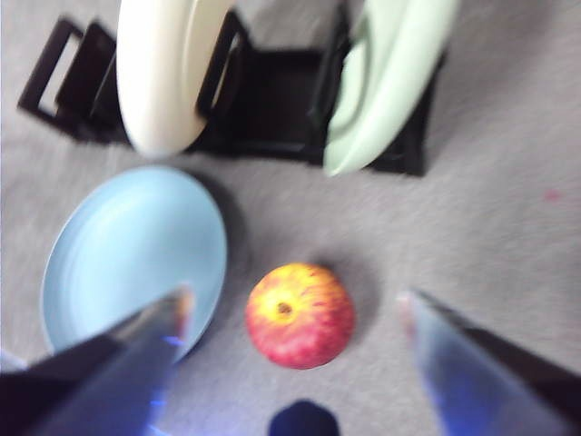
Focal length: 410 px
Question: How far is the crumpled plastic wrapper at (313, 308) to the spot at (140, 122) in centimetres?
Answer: No crumpled plastic wrapper in this image

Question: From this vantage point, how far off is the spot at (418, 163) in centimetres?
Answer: 30.7 centimetres

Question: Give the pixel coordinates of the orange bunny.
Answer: Not in view

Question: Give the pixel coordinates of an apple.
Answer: (300, 314)

